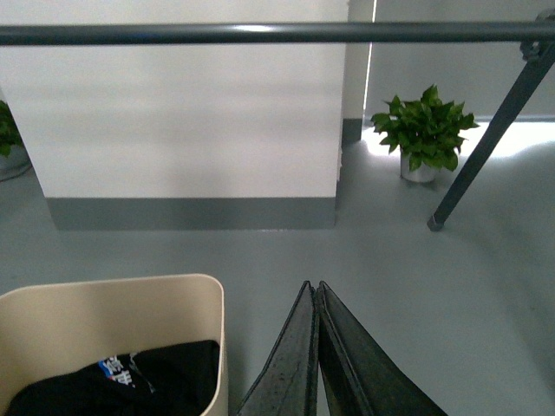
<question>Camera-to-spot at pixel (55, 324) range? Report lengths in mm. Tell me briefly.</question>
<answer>584 mm or so.</answer>
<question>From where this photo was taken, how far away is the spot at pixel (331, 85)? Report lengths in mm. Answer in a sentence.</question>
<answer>Its depth is about 878 mm.</answer>
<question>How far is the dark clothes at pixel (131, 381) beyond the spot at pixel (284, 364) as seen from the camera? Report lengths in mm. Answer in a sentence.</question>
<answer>Depth difference is 541 mm.</answer>
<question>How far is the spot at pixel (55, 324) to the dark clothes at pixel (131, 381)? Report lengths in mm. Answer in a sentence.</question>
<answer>It's about 164 mm.</answer>
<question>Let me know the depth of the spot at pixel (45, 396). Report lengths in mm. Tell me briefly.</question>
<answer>Roughly 561 mm from the viewpoint.</answer>
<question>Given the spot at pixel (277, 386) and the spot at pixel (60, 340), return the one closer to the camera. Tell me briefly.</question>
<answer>The spot at pixel (277, 386), by the look of it.</answer>
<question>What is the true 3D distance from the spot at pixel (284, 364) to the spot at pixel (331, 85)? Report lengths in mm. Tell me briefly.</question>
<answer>About 895 mm.</answer>
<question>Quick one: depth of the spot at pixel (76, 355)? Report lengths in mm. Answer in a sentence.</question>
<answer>It's roughly 627 mm from the lens.</answer>
